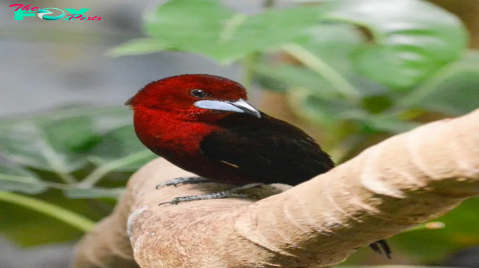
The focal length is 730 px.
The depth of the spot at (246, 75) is 45.6 cm.
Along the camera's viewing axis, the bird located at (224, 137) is 32.7 cm out.
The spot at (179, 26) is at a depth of 38.0 cm.
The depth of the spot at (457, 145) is 21.2 cm.
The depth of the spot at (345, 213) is 23.9 cm.
